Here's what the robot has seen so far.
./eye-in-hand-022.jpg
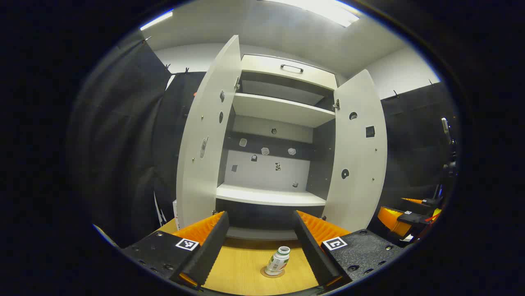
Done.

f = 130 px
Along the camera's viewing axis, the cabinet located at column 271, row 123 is 79.3 cm out.
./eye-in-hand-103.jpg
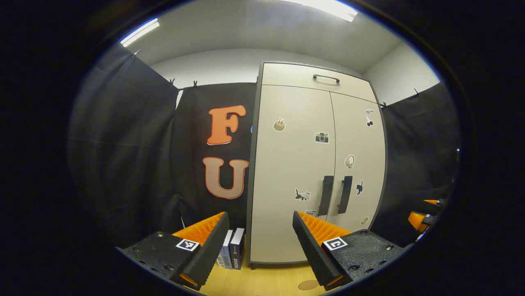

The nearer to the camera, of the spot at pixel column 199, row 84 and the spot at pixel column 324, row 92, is the spot at pixel column 324, row 92.
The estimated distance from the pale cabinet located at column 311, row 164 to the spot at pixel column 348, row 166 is 13.3 cm.
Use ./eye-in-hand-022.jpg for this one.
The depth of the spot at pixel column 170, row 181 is 81.0 cm.
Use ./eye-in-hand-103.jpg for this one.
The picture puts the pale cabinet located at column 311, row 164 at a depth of 37.5 cm.
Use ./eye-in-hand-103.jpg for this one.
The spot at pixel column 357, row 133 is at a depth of 37.4 cm.
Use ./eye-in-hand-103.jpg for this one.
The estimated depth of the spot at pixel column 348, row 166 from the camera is 35.9 cm.
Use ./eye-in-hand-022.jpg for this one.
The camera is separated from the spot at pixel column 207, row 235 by 8.4 cm.
